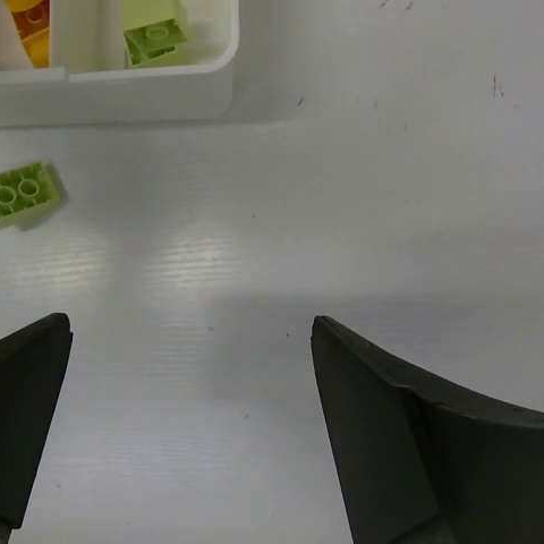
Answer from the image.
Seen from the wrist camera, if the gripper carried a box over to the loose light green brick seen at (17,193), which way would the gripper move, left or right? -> left
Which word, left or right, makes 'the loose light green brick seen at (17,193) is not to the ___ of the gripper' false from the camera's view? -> left
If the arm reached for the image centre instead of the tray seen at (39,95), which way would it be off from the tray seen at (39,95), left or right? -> right
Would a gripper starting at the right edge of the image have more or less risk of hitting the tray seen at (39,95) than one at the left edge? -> less
